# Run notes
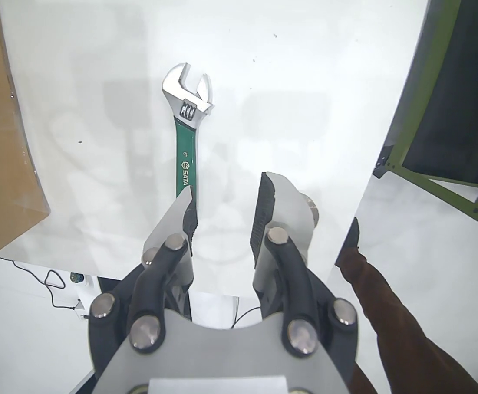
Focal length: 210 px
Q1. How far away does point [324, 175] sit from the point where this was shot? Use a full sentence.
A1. Along the camera's viewing axis, point [324, 175] is 0.202 meters out.

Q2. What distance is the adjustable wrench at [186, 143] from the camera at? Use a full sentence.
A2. Seen from the camera, the adjustable wrench at [186, 143] lies at a depth of 0.185 meters.

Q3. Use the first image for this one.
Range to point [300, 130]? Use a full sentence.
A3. The distance from the camera to point [300, 130] is 0.184 meters.

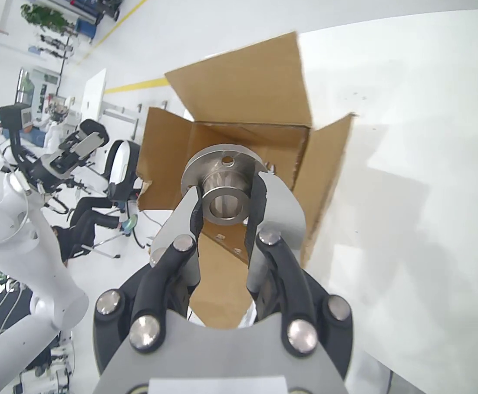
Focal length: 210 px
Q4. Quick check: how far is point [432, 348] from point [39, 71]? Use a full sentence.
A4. A string stretched from point [432, 348] to point [39, 71] would measure 7.186 meters.

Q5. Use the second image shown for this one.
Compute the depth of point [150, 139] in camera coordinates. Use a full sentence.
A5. From the lens, point [150, 139] is about 0.420 meters away.

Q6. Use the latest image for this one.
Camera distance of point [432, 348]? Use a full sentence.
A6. In camera coordinates, point [432, 348] has a depth of 0.303 meters.

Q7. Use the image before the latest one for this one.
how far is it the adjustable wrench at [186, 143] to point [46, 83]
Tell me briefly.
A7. Straight-line distance, the adjustable wrench at [186, 143] to point [46, 83]: 0.143 meters.

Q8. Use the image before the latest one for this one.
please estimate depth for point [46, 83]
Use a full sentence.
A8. The scene depth at point [46, 83] is 0.170 meters.

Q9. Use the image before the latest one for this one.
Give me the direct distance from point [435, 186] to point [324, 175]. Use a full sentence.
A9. The segment joining point [435, 186] and point [324, 175] has a length of 0.523 meters.

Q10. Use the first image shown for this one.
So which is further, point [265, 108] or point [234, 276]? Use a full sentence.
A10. Seen from the camera, of point [265, 108] and point [234, 276] the further one is point [234, 276].

